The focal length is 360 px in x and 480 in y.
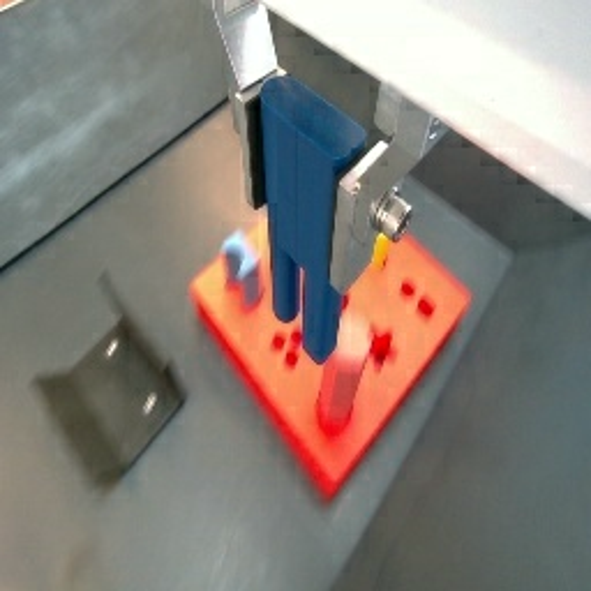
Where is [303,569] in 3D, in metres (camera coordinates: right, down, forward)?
(0.014, 0.195, 0.339)

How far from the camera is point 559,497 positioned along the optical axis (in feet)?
0.86

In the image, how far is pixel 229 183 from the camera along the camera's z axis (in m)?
0.56

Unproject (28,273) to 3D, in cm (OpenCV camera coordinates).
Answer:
(-35.0, -2.2, 48.0)

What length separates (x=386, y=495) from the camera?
36.0cm

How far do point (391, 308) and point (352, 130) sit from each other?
31.1 cm

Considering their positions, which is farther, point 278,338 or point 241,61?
point 278,338

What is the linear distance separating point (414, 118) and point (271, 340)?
305mm

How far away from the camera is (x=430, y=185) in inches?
21.50

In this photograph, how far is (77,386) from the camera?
1.325ft

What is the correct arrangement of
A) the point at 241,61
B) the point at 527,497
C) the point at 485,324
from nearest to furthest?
the point at 241,61 < the point at 527,497 < the point at 485,324

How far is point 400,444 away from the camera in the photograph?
15.32 inches

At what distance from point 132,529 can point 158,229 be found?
0.29 meters

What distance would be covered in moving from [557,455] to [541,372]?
3.07 inches

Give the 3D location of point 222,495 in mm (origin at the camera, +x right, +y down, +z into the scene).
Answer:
(-67, 153, 366)

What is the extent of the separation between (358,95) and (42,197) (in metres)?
0.48

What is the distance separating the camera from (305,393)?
1.182 feet

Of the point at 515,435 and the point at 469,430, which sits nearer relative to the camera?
the point at 515,435

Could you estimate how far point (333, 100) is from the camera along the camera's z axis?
1.993 ft

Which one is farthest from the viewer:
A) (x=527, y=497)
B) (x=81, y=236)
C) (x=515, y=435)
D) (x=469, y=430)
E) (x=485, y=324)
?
(x=81, y=236)

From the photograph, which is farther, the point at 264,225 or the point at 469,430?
the point at 264,225

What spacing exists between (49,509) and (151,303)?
0.642 feet

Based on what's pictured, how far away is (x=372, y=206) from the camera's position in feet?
0.35
